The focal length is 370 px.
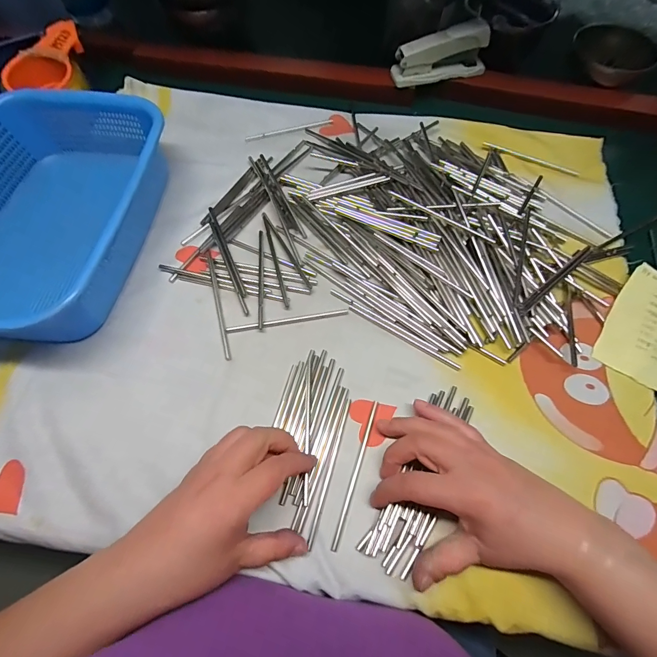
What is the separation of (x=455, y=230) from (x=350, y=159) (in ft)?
0.522

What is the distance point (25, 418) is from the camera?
1.051ft

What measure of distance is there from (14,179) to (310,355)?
41.1 centimetres

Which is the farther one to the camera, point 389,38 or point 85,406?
point 389,38

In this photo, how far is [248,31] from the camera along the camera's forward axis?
0.540m

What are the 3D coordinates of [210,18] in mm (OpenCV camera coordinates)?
(-172, -452, 537)

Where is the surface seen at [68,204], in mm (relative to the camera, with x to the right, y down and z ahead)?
(-328, -156, 465)

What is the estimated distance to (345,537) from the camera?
283 mm

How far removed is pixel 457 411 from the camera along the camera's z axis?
0.321 m

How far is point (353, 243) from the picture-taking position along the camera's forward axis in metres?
0.404

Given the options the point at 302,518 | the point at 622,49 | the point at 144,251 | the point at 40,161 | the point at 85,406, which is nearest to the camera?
the point at 302,518

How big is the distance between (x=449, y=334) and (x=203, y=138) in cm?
39.0

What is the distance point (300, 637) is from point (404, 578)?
83 millimetres

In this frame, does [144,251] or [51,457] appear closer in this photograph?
[51,457]

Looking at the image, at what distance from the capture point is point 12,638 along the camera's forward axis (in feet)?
0.720

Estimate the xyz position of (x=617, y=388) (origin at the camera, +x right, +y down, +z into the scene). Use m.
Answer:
(0.266, 0.055, 0.338)

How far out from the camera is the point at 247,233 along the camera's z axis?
0.410 meters

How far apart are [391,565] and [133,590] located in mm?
173

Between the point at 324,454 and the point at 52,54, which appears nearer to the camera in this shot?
the point at 324,454

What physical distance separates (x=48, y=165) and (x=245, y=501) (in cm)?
47.6

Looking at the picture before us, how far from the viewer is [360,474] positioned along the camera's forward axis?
0.997ft

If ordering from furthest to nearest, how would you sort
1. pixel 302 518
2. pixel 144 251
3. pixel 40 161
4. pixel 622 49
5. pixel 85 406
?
pixel 622 49 > pixel 40 161 > pixel 144 251 > pixel 85 406 > pixel 302 518

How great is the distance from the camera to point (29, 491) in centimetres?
29.3
